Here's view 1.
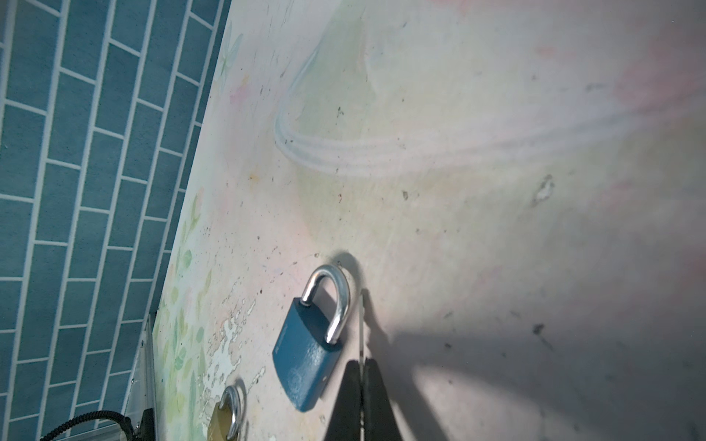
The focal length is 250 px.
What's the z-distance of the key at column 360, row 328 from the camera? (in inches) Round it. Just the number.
4
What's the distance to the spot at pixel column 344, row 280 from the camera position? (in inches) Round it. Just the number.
5
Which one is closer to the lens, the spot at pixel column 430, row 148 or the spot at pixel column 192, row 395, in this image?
spot at pixel column 430, row 148
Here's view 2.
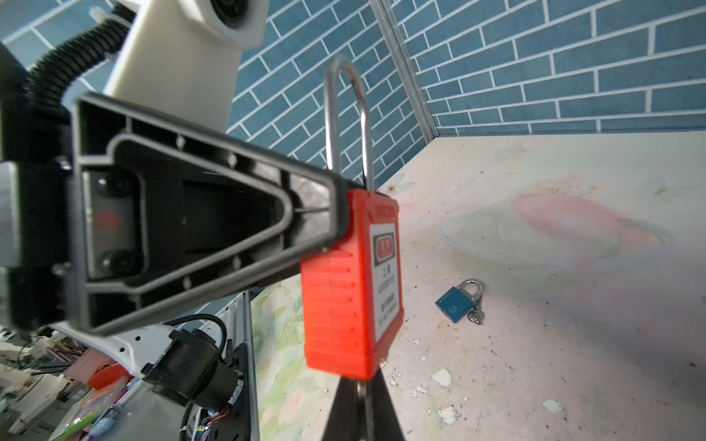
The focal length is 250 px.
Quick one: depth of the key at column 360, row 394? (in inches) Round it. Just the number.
3
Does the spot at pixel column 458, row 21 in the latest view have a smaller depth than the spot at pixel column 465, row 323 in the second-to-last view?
no
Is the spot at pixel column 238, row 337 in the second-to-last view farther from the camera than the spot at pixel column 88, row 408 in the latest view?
no
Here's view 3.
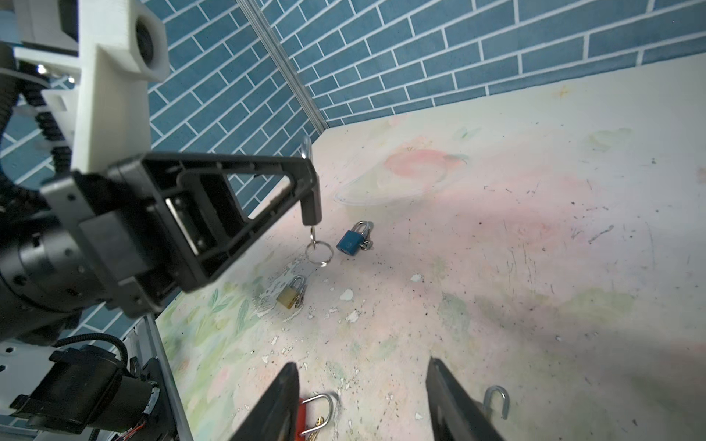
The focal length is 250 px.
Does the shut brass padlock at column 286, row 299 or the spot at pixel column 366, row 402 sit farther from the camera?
shut brass padlock at column 286, row 299
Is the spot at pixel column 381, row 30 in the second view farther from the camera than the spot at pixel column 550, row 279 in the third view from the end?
yes
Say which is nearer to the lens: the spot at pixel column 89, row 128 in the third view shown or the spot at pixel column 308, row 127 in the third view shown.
spot at pixel column 89, row 128 in the third view shown
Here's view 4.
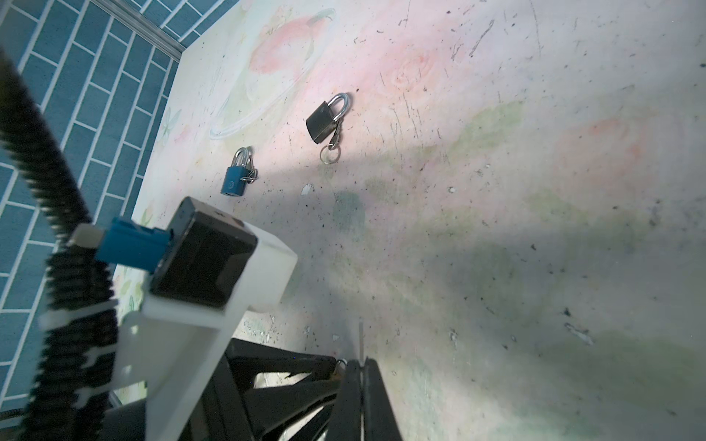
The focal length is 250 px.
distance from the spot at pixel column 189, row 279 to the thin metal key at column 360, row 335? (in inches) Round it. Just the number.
5
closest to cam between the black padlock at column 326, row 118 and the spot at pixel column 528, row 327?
spot at pixel column 528, row 327
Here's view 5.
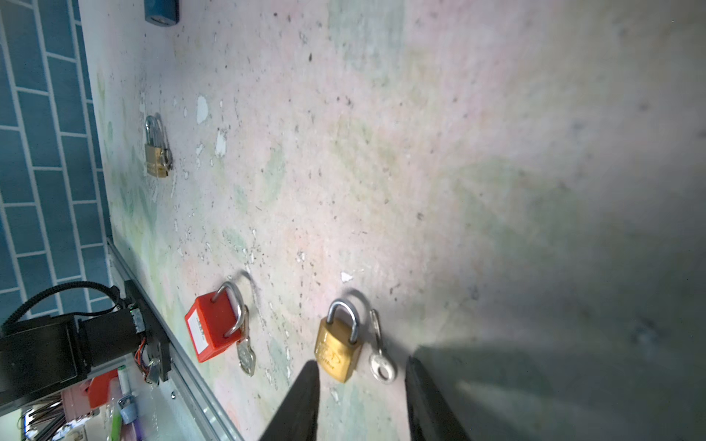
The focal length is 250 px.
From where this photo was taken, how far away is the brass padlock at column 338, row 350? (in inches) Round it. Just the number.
4
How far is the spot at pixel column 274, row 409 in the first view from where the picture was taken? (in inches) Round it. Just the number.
6
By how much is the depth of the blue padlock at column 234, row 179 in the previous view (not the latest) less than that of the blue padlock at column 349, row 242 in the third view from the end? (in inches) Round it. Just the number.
3
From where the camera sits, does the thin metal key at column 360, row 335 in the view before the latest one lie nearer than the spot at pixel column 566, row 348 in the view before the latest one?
no
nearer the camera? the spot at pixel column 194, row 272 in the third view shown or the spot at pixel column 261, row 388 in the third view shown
spot at pixel column 194, row 272 in the third view shown
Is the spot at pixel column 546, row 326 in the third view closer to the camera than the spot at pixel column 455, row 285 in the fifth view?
no
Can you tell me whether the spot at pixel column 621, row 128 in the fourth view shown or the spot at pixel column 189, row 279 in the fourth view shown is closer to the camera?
spot at pixel column 189, row 279 in the fourth view shown
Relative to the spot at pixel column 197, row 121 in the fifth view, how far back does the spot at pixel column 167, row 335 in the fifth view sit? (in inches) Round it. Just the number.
6
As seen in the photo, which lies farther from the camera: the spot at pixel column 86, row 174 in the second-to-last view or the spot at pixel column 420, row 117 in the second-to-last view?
spot at pixel column 86, row 174 in the second-to-last view
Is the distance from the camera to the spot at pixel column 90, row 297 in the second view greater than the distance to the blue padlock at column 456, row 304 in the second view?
no
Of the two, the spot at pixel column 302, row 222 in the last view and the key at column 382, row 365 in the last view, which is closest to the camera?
key at column 382, row 365 in the last view
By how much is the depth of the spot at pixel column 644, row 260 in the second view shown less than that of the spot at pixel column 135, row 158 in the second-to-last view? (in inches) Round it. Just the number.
14
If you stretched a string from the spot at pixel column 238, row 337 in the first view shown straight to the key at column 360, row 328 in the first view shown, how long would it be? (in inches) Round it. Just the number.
6
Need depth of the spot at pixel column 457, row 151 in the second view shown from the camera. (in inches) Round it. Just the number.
25
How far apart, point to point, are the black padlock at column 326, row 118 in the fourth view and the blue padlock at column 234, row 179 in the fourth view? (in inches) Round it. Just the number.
6
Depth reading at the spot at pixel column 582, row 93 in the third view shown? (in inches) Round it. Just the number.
15
